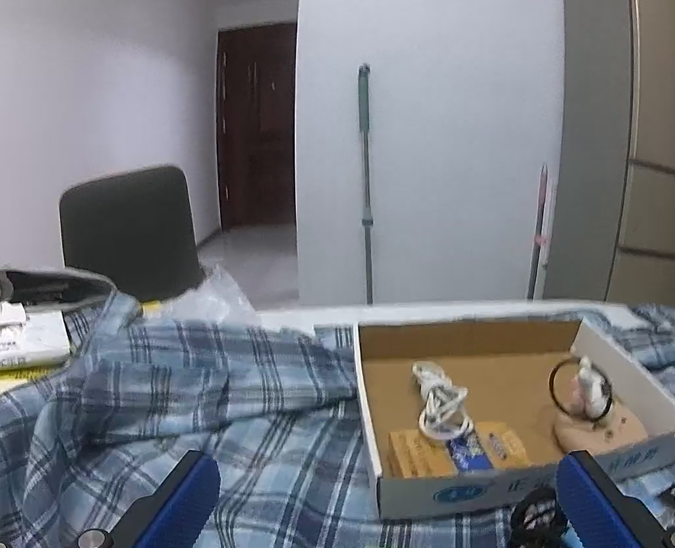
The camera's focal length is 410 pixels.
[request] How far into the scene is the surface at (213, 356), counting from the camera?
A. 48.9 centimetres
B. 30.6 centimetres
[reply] B.
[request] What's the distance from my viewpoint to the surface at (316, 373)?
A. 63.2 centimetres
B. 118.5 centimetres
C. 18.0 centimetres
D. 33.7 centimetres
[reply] D.
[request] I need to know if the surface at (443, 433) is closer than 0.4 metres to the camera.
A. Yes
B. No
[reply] A.
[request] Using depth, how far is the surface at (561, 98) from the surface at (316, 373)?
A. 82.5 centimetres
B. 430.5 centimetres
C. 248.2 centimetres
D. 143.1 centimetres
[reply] D.
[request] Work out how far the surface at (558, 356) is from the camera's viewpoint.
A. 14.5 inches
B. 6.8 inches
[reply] A.
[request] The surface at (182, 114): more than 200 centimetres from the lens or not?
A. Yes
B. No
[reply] A.
